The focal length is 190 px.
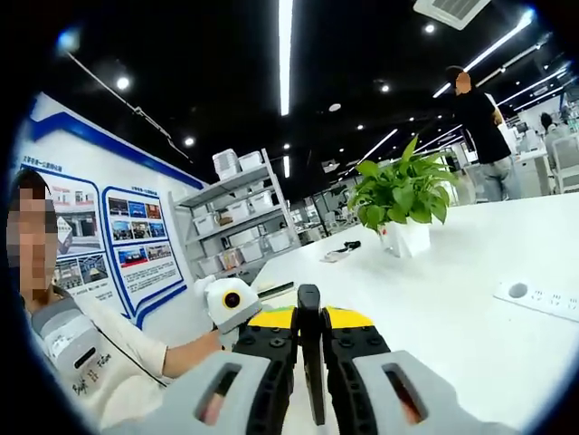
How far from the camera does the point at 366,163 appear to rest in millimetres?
514

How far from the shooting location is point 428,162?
443 millimetres

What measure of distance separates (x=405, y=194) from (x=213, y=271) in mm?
2567

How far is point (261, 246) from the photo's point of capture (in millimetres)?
2441

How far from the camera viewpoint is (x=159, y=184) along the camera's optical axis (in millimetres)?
1948

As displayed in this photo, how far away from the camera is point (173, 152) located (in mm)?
2355

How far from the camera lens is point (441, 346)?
164mm

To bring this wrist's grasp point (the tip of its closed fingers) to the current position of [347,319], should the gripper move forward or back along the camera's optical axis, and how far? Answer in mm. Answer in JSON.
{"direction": "back", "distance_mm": 41}

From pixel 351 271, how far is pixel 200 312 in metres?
2.19

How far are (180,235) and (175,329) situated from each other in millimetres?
1248

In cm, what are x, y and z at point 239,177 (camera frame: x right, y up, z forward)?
(-86.6, 59.2, 235.2)

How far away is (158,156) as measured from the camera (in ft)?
6.37

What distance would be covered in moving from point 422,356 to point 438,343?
3.2 centimetres

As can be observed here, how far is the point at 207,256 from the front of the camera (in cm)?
272.7

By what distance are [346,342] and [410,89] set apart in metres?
4.48

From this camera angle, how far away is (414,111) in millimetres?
3751

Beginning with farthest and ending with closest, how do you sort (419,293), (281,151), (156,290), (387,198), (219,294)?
1. (281,151)
2. (156,290)
3. (387,198)
4. (419,293)
5. (219,294)

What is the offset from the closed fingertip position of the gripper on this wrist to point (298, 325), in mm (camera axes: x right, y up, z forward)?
(-15, -6, -26)

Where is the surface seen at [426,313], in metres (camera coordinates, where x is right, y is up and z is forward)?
(0.209, -0.156, 0.252)

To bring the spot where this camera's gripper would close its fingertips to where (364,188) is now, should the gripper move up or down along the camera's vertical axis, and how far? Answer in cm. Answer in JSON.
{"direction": "up", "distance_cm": 15.7}

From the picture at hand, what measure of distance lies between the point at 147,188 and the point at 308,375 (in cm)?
247.8

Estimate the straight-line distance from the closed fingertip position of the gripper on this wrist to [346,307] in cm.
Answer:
31.8

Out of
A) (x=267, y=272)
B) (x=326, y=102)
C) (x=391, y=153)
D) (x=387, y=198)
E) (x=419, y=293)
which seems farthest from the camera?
(x=391, y=153)

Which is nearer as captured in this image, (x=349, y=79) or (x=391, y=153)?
(x=349, y=79)

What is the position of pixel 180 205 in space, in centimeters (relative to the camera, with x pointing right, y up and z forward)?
(-178.7, 24.4, 230.0)

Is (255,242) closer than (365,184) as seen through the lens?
No

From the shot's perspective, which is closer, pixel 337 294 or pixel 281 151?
pixel 337 294
